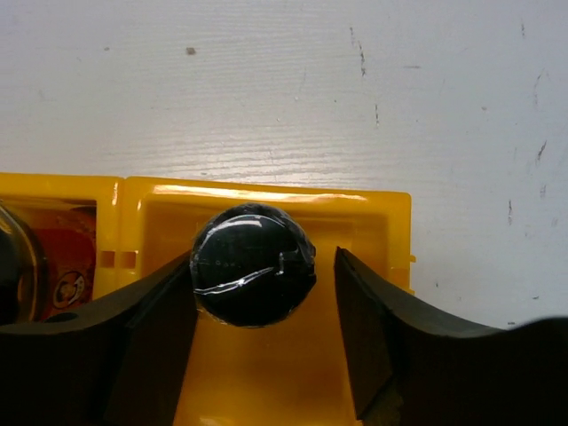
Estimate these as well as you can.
(1) Along the viewing direction, how far away is the surface at (4, 237)?
Solution: 10.9 cm
(2) The surface at (507, 71) is how far from the surface at (439, 296)?
Solution: 15.3 cm
(3) Estimate the real-world distance between the surface at (309, 23) and the surface at (55, 139).
Solution: 18.4 cm
(4) distance from camera to the surface at (507, 71)?
Solution: 22.4 cm
(5) I'd like the distance from the camera to the surface at (396, 252).
Solution: 14.2 cm
(6) What's the spatial distance between the surface at (396, 252) and the surface at (348, 324)?
Solution: 4.2 cm
(7) how far away is the surface at (55, 139) from the camera in this shot
Solution: 22.6 cm
